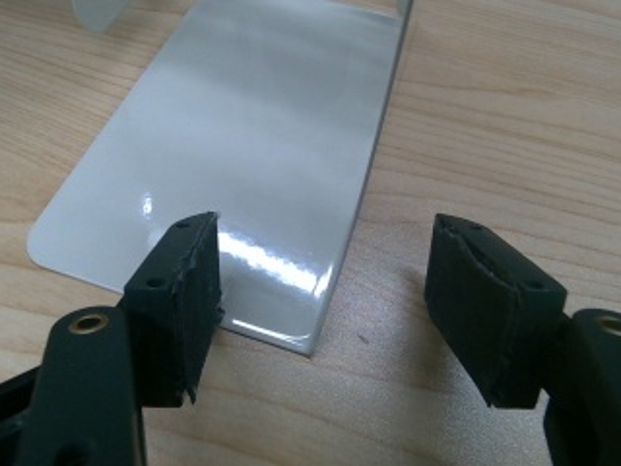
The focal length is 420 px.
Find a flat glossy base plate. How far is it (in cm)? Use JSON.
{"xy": [251, 127], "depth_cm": 13.7}
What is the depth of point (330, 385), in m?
0.10
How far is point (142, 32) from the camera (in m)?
0.16
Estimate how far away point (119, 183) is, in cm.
12.7
